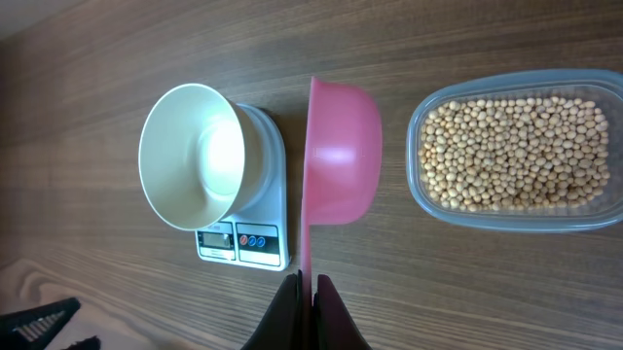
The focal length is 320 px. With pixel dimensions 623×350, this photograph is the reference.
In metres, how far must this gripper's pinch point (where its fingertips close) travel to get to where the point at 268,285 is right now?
0.359

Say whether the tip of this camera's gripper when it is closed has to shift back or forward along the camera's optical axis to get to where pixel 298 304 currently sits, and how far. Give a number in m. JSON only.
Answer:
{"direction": "back", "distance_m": 0.018}

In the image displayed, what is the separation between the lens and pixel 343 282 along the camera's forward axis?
38.1cm

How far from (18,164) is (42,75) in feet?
0.757

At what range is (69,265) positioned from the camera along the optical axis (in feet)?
2.146

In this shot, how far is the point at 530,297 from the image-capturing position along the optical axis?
0.296 m

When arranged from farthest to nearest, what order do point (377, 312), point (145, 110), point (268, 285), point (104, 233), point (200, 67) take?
1. point (104, 233)
2. point (145, 110)
3. point (200, 67)
4. point (268, 285)
5. point (377, 312)

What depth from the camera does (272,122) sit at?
407mm

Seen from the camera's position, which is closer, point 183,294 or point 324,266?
point 324,266

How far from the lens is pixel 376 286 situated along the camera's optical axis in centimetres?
36.2

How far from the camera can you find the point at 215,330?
1.551 ft

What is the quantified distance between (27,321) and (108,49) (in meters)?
0.481

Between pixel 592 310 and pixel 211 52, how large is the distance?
21.23 inches

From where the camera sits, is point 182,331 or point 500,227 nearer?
point 500,227

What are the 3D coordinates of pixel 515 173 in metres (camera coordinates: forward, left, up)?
(0.262, -0.173, 0.001)

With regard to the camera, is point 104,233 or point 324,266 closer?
point 324,266

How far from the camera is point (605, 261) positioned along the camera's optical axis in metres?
0.271

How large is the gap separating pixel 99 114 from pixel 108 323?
0.401 m

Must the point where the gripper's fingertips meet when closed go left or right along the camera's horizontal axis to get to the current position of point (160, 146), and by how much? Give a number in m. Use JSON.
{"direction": "left", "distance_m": 0.191}

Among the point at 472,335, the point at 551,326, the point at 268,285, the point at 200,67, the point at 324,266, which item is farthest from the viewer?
the point at 200,67

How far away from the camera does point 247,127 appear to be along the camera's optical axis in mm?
342

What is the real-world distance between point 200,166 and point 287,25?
22.3 centimetres

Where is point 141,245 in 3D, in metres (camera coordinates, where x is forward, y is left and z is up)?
(0.550, 0.292, -0.125)

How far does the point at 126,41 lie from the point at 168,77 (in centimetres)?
14.0

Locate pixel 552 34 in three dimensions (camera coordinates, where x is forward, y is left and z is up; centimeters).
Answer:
(28.8, -22.5, 12.9)

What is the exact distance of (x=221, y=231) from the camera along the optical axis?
1.442 feet

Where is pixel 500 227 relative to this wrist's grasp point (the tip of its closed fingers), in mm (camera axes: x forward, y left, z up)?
(149, -150, -6)
